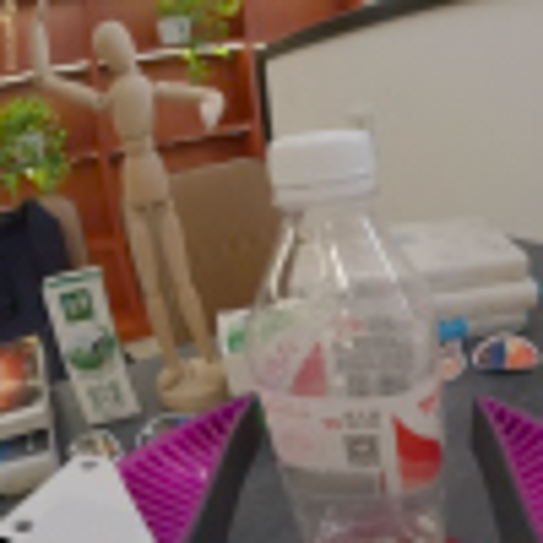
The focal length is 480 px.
Depth to the surface at <181, 285>, please. Answer: Seen from the camera, the surface at <181, 285> lies at a depth of 0.392 m.
depth of the surface at <95, 247> Answer: The surface at <95, 247> is at a depth of 2.206 m.
How far is the surface at <475, 317> from the surface at <95, 247>? Answer: As the crow flies, the surface at <475, 317> to the surface at <95, 247> is 2.082 m.
Camera-to-surface at <399, 464> range? Answer: The surface at <399, 464> sits 0.143 m from the camera.
What's the difference between how far the surface at <62, 176> is and how far the surface at <399, 317> is from the camera? Answer: Taking the surface at <399, 317> as the reference, the surface at <62, 176> is farther away by 1.809 m.
Give me the range from the camera to the surface at <203, 393>. Answer: By my estimate, the surface at <203, 393> is 0.401 m from the camera.
How far away does the surface at <475, 317> sit from the point where this was shot? Answer: The depth of the surface at <475, 317> is 0.417 m.
Work out how far the surface at <399, 464> is from the surface at <62, 176>. Answer: Going straight from the surface at <399, 464> to the surface at <62, 176> covers 2.105 m.
